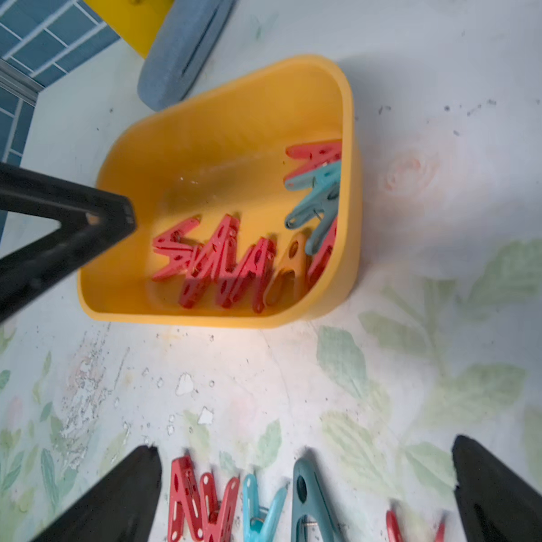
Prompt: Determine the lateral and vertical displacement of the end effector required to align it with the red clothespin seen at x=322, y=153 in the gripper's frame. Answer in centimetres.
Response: 1.8 centimeters to the right, then 6.3 centimeters up

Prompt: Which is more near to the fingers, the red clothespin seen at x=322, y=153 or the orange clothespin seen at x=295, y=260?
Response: The orange clothespin

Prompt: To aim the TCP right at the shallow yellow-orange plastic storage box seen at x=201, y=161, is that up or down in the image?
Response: Up

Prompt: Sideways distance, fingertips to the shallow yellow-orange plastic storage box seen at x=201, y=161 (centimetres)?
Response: 9.7 centimeters to the left

